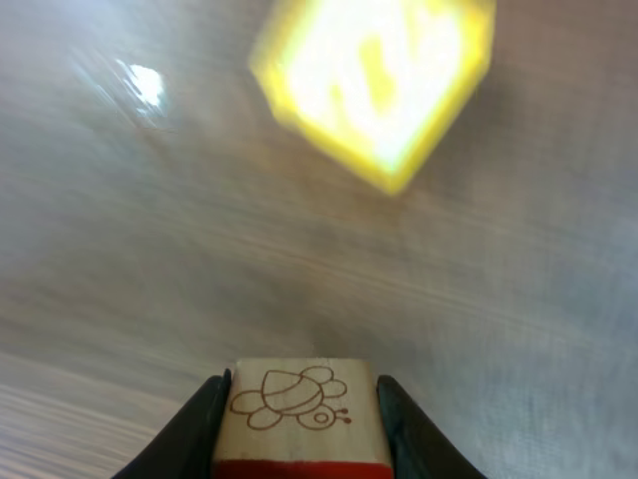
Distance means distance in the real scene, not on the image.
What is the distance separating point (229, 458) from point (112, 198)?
8.6cm

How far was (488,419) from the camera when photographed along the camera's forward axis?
0.450 ft

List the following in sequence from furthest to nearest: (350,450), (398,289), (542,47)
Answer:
(398,289) → (542,47) → (350,450)

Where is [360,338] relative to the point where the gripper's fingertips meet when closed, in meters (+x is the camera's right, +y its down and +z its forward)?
(0.017, -0.004, 0.037)

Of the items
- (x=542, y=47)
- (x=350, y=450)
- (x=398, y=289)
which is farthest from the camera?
(x=398, y=289)

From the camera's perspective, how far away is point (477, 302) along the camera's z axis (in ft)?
0.414

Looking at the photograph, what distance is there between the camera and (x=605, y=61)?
0.348 ft

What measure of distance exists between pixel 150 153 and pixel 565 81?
0.362ft

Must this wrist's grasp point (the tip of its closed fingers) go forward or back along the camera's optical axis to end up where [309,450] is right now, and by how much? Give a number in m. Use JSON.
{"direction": "back", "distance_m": 0.024}

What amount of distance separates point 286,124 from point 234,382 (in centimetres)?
6.7

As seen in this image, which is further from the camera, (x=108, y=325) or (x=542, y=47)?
(x=108, y=325)

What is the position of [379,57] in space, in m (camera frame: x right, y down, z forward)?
(0.015, -0.046, 0.109)

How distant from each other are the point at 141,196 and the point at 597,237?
0.419 ft

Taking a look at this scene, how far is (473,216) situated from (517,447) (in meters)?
0.078

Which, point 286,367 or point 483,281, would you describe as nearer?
point 286,367

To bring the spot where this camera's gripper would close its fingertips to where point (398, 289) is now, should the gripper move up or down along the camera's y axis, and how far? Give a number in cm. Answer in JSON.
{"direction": "up", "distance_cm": 2.0}

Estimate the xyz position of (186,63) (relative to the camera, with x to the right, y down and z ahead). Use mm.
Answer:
(-35, -47, 113)

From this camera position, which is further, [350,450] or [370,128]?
[370,128]

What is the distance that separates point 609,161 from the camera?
0.113m

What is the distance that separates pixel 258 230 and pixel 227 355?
43 mm

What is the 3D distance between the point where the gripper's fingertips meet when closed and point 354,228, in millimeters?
49

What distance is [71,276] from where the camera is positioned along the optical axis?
13.3 cm

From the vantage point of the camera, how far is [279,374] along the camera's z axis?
86 millimetres

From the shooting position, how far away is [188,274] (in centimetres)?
13.0

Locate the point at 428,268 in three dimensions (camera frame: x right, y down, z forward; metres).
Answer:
(0.031, 0.008, 0.124)

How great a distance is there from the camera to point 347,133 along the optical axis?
11.5 cm

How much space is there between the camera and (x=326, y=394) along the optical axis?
0.081 meters
